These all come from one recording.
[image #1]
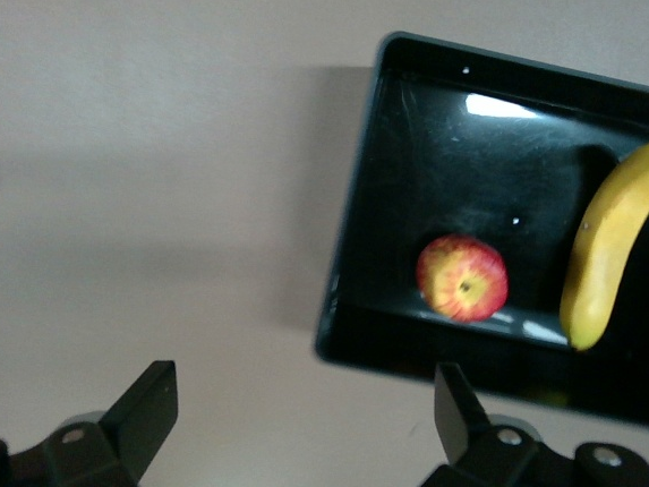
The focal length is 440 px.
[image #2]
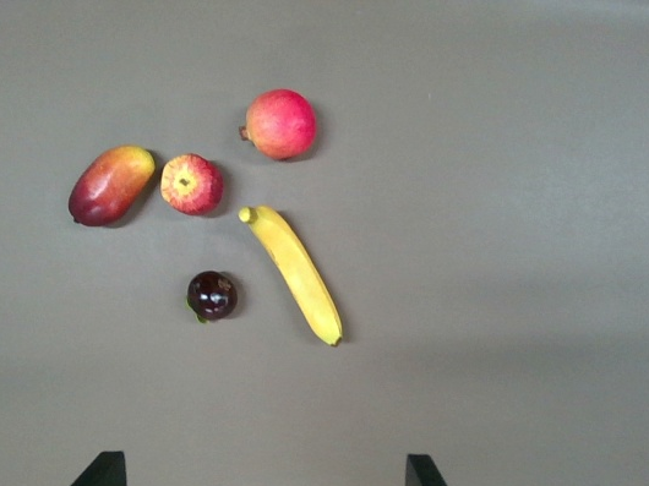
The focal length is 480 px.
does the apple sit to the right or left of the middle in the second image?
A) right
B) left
B
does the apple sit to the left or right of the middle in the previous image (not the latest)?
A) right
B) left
A
